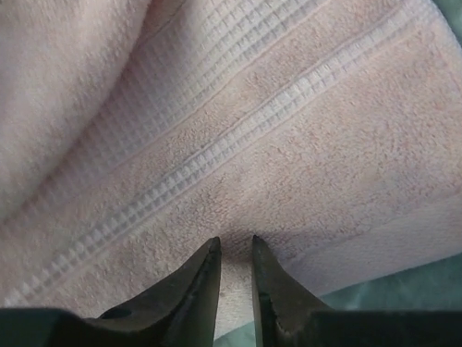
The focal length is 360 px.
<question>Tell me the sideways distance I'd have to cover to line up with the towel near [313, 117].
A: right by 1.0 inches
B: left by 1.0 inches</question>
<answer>A</answer>
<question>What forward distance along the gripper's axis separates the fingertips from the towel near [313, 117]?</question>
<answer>0.6 inches.</answer>
